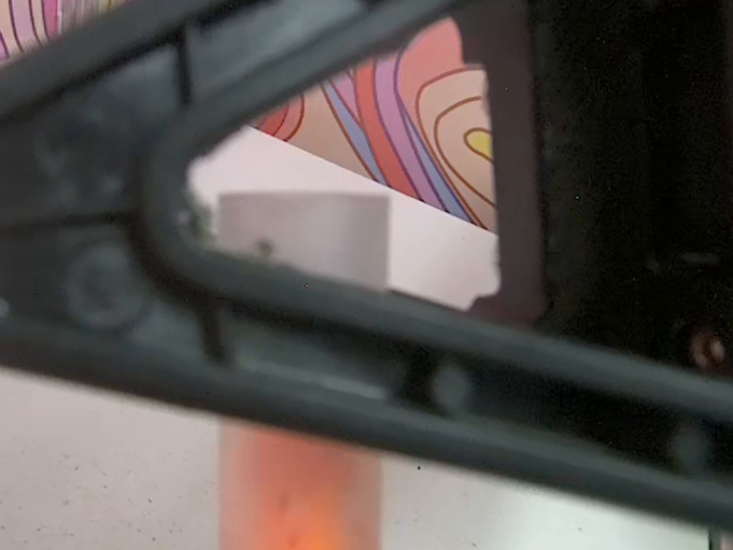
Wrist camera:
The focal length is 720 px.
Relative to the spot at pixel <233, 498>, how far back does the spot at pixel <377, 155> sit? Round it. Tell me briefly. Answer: Around 70 cm, I think.
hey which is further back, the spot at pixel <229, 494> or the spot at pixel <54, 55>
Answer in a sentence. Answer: The spot at pixel <229, 494> is further away.
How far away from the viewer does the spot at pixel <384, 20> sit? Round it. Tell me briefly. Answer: Depth: 4 cm.
